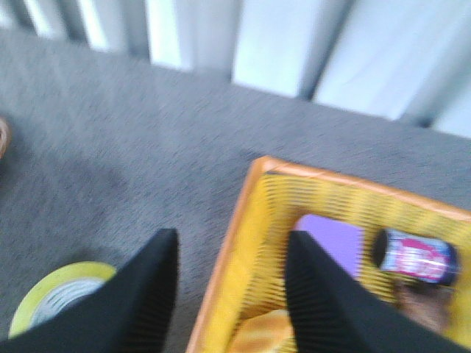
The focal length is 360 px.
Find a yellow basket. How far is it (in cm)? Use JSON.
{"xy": [282, 191], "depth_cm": 42.0}
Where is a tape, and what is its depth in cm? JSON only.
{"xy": [66, 286], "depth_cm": 37.3}
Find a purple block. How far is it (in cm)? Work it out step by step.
Location: (341, 239)
Opposite edges: (310, 215), (360, 255)
Size in pixels = sqrt((360 - 310)**2 + (255 - 215)**2) = 64 px
Real size ~ 6.2 cm
Distance = focal length * real size / size in pixels = 360 * 6.2 / 64 = 34.9 cm
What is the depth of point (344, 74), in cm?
50.4
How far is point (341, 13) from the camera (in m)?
0.46
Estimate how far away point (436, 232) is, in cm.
41.5
